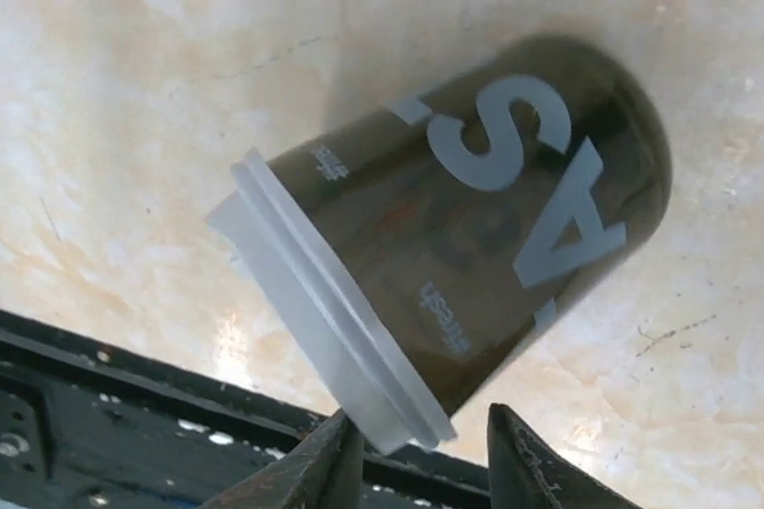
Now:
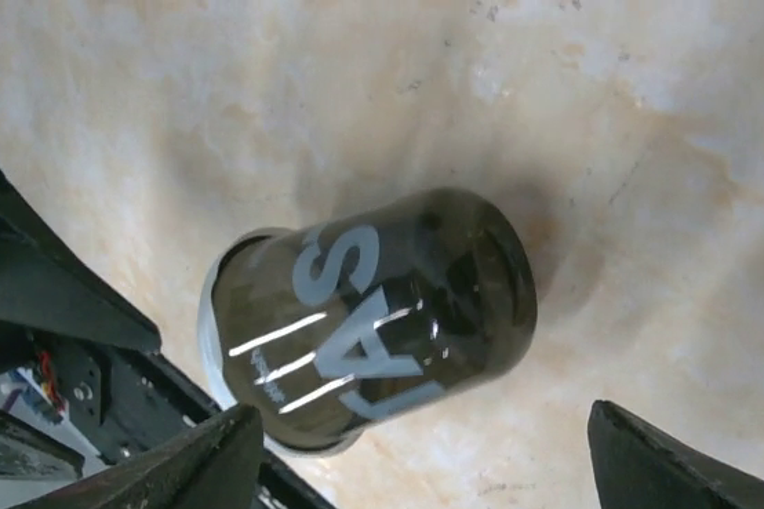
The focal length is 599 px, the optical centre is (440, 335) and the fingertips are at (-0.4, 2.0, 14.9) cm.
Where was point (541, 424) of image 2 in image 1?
[720, 236]
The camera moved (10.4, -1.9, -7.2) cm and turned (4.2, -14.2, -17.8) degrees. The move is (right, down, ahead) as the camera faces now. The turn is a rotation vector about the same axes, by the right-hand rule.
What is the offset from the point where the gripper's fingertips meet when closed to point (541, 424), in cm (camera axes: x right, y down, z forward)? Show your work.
In image 1: (720, 236)
Lens distortion: small
Corrected for the turn = (720, 236) rotated by (-4.2, 14.2, 17.8) degrees = (939, 398)
Shift in x = 939 - 541 = 398 px
Pixels from centre = 939 - 440 = 499 px
Depth = (focal length * move right - pixels from centre * move ahead) / shift = (599 * 10.4 - 499 * (-7.2)) / 398 = (6229.6 - (-3592.8)) / 398 = 9822.4 / 398 = 24.7 cm
Right of the camera = (x - centre x) * depth / focal length = (541 - 440) * 24.7 / 599 = 4.2 cm
Down from the camera = (y - centre y) * depth / focal length = (424 - 335) * 24.7 / 599 = 3.7 cm
Offset = (right, down, depth) - fingertips = (4.2, 3.7, 24.7) - (-0.4, 2.0, 14.9) = (4.6, 1.7, 9.8) cm
Would closing now pinch that exact spot? no
